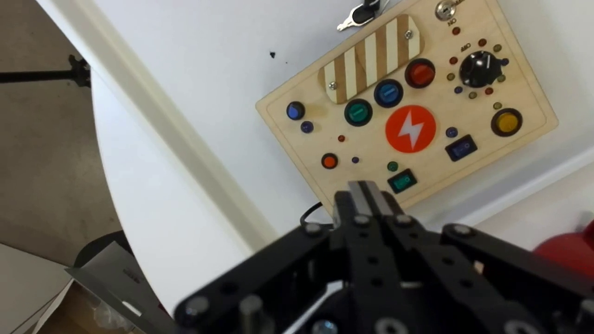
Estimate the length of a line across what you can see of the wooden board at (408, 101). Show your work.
Real span ≈ 19.4 cm
Edges: (294, 162), (518, 44)
Apparent span = √((518 − 294)² + (162 − 44)²) = 253 px
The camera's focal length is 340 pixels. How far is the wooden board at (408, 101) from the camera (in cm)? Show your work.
Depth = focal length × real span / apparent span = 340 × 19.4 / 253 = 26.1 cm
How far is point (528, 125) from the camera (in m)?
0.27
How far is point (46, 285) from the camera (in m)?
1.20
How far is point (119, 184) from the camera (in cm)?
36.5
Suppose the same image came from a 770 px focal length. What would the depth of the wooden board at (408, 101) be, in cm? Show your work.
Depth = focal length × real span / apparent span = 770 × 19.4 / 253 = 59.0 cm
